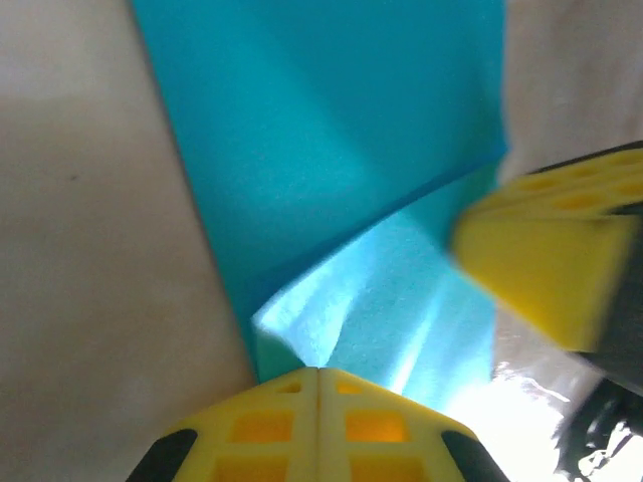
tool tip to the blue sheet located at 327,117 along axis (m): 0.014
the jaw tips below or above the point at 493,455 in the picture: above
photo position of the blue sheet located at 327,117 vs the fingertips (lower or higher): higher
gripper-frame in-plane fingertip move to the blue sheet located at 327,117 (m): 0.002 to the right, 0.060 up
